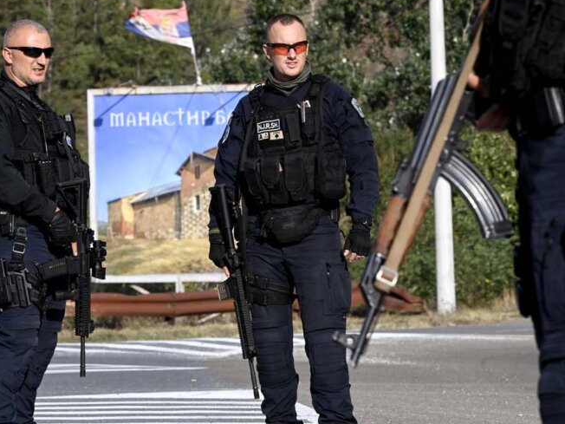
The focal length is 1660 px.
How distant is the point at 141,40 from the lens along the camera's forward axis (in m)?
77.4

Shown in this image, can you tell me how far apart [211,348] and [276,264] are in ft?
33.7

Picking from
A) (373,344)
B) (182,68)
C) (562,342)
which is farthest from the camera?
(182,68)

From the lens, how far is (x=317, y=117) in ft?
24.8

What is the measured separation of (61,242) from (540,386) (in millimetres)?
3828

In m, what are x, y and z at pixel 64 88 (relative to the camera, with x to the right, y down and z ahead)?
(-9.82, -5.58, 74.83)

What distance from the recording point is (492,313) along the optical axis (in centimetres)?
2252

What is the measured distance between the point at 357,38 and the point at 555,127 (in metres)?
44.2

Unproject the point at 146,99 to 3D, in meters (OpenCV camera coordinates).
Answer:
(-2.06, -1.71, 25.26)

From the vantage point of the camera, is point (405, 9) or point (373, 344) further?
point (405, 9)

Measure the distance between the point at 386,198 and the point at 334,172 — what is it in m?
18.1

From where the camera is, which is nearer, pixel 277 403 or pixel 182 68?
pixel 277 403

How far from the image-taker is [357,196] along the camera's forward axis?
7635 millimetres

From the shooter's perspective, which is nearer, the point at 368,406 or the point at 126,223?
the point at 368,406

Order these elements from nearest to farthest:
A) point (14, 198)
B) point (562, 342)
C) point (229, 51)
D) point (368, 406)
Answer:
point (562, 342) < point (14, 198) < point (368, 406) < point (229, 51)

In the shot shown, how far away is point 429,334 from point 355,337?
14.5 meters

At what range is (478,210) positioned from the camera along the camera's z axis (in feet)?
14.9

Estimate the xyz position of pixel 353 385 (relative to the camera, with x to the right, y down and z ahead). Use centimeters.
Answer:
(54, 131, 1262)

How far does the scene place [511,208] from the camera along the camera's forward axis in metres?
24.0

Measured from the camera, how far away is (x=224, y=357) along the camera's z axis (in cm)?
1646

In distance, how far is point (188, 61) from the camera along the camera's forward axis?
77913 mm

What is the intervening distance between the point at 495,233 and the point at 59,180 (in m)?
3.52

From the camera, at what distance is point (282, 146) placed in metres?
7.53
